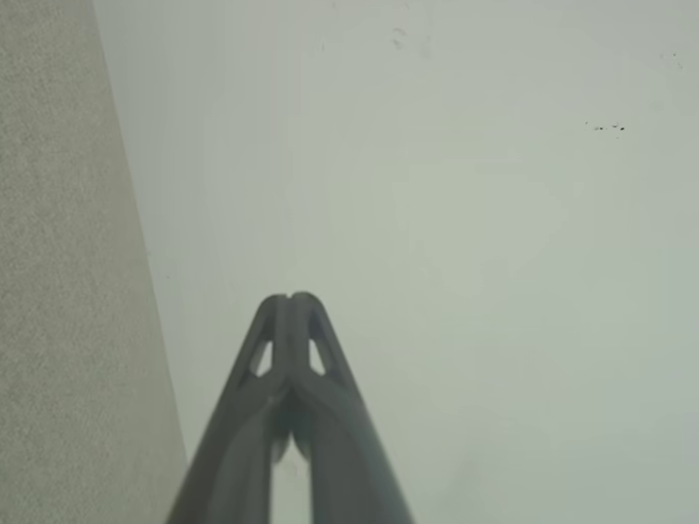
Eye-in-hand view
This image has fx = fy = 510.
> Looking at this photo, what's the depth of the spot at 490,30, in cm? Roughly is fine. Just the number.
51
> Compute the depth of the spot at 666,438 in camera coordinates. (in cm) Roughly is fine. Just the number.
72
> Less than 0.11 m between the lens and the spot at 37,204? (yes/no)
no
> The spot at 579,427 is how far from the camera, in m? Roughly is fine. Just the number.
0.71
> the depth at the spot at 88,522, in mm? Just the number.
280
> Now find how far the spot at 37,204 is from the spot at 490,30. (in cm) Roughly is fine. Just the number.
45
